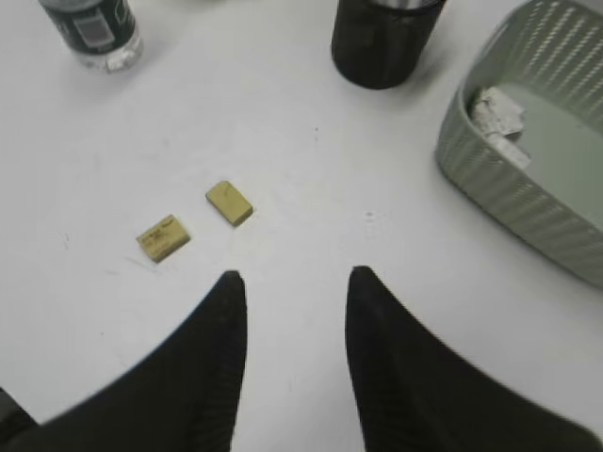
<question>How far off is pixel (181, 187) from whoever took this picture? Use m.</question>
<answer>0.363 meters</answer>
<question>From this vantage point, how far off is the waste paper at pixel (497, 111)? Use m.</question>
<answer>0.382 meters</answer>
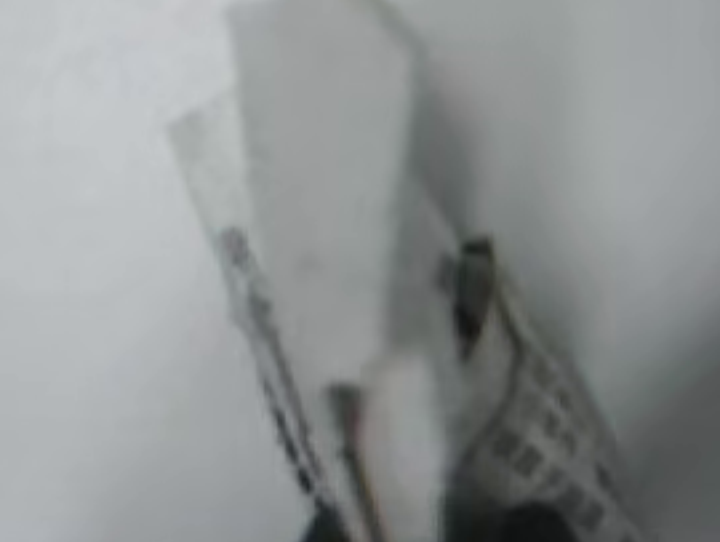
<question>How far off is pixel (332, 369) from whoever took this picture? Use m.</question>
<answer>0.087 meters</answer>
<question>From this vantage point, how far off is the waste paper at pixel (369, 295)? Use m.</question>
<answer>0.087 meters</answer>
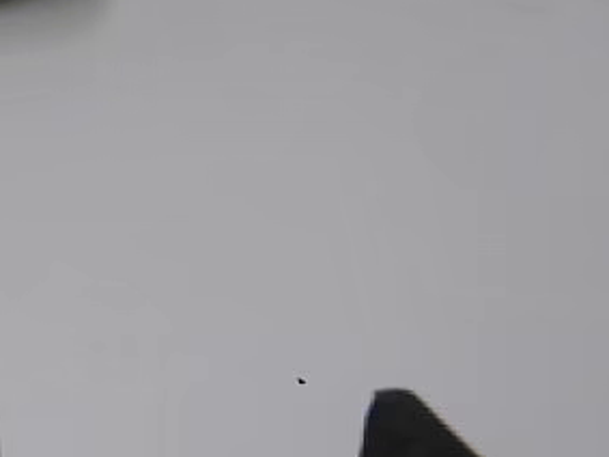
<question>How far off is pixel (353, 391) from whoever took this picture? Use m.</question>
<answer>0.382 meters</answer>
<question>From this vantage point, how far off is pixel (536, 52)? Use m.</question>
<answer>0.510 meters</answer>
